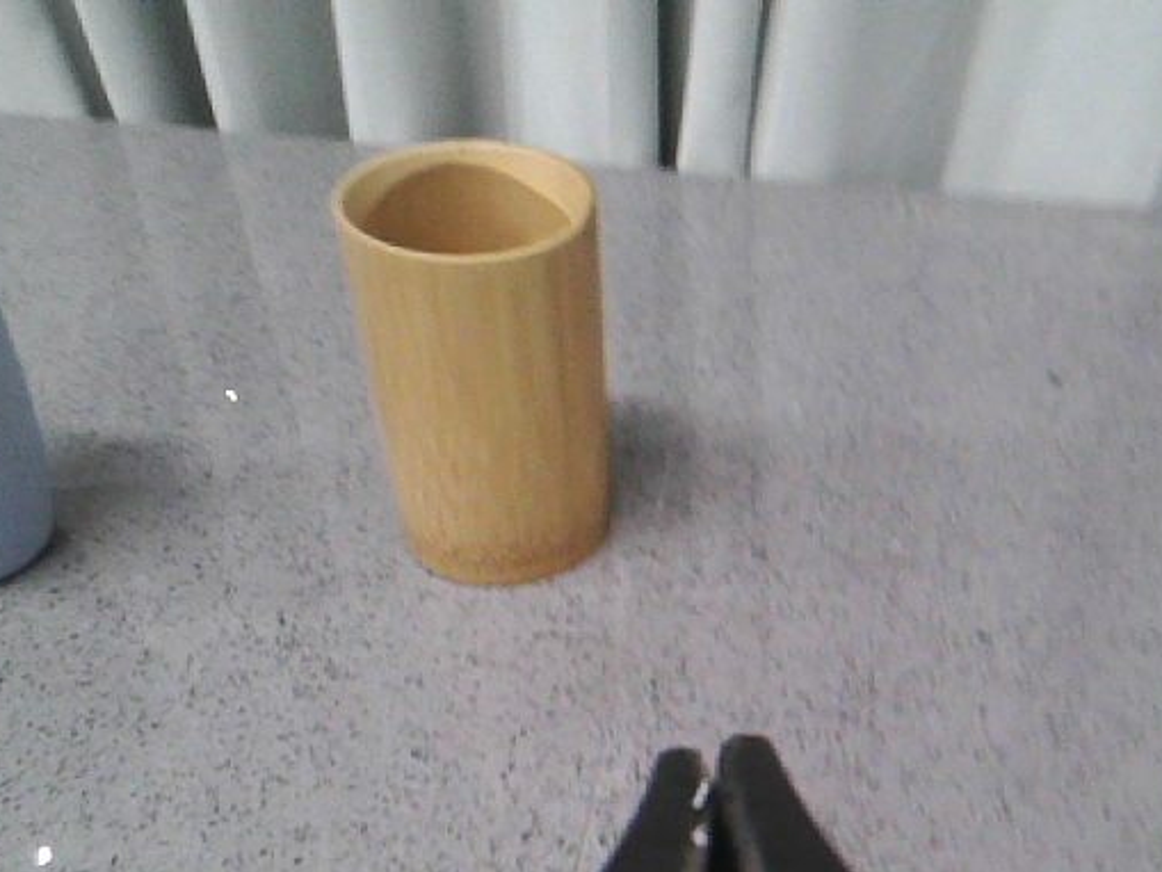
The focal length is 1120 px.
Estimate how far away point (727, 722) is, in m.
0.358
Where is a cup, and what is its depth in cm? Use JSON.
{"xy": [469, 238], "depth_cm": 38.9}
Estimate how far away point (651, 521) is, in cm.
43.1
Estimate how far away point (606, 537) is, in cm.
42.3
